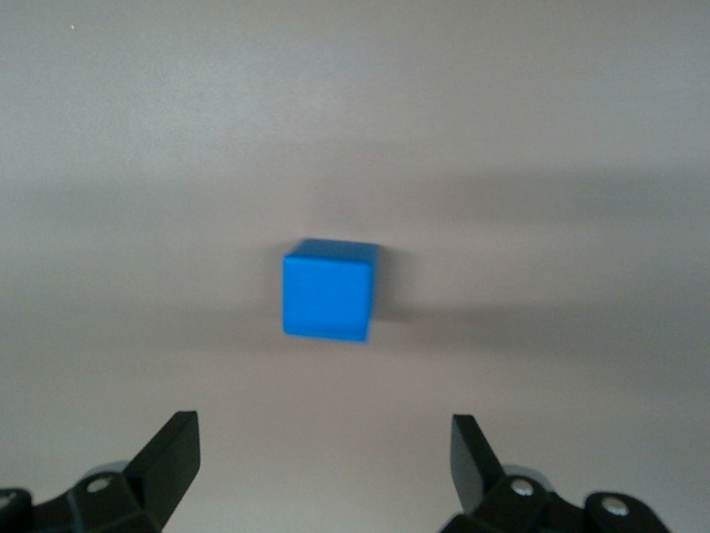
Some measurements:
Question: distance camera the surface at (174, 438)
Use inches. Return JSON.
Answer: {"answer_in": 5.1}

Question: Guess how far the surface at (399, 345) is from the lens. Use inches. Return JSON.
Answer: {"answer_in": 11.6}

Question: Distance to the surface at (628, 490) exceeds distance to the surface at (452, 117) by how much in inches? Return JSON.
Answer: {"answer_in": 2.1}

